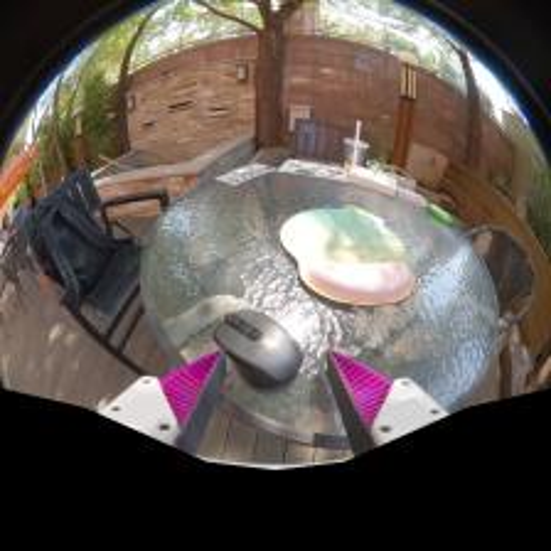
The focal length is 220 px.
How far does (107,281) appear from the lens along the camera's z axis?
672 millimetres

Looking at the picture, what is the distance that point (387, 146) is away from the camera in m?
2.68

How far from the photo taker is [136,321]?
65.1 cm

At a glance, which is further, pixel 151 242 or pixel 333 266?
pixel 151 242

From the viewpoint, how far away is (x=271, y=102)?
2.39 m

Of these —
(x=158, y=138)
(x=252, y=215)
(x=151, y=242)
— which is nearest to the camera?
(x=151, y=242)

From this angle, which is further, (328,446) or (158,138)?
(158,138)

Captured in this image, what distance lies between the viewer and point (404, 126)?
59.88 inches

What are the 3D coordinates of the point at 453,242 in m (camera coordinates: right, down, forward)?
(0.446, -0.081, 0.392)

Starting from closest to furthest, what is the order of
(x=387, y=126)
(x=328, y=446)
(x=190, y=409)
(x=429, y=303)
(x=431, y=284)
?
(x=190, y=409)
(x=328, y=446)
(x=429, y=303)
(x=431, y=284)
(x=387, y=126)

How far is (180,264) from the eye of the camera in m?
0.30

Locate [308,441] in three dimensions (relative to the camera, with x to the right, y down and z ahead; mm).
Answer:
(29, 147, 145)

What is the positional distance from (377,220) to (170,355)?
448mm

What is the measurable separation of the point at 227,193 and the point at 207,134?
330.3cm

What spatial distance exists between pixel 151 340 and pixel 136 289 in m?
0.48

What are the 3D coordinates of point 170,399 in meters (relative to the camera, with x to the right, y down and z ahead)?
(-0.050, 0.059, 0.080)

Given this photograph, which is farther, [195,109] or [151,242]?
[195,109]

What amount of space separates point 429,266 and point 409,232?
11.1 cm

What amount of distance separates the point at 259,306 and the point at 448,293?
312 mm

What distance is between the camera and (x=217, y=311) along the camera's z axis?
0.25m

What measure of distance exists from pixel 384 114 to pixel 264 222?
3555 millimetres

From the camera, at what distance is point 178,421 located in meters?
0.07

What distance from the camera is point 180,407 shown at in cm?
7.6
